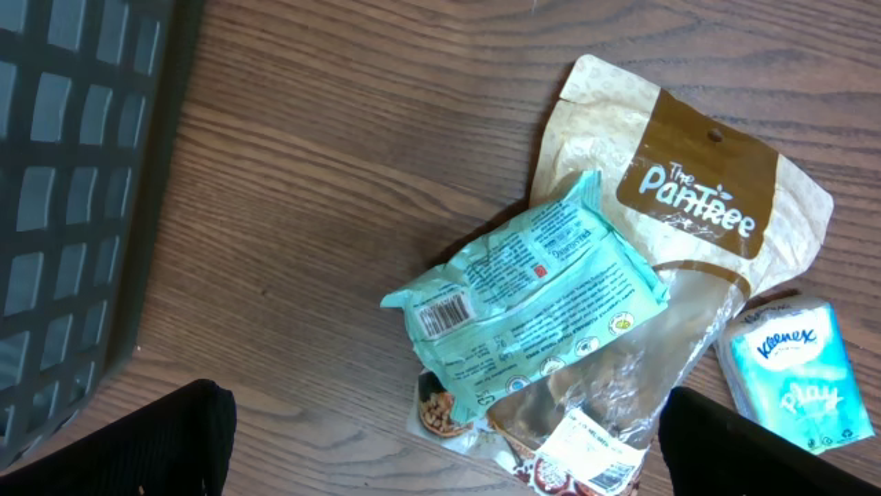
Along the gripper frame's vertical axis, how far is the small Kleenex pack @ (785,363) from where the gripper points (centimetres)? The TCP, moving up or down in the end effector's frame to center on the small Kleenex pack @ (785,363), needs to go 7.6 cm down.
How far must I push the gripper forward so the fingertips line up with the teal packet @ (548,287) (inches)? Close to 4.5 in.
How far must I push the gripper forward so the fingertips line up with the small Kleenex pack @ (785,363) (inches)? Close to 4.1 in.
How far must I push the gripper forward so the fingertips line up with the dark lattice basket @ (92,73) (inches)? Close to 5.0 in.
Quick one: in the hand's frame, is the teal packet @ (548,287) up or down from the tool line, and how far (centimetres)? The up/down move of the end effector in its own frame that lines it up with the teal packet @ (548,287) is 3.8 cm down.
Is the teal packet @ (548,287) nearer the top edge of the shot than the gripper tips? Yes.
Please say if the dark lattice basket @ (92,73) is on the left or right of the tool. Left!
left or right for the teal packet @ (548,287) Right.
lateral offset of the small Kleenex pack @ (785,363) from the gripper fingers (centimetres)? Roughly 17.2 cm to the right.
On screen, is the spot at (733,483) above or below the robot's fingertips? The spot at (733,483) appears below the robot's fingertips in the photo.
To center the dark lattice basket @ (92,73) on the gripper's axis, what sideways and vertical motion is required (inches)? It's 5.7 in to the left and 2.2 in up.
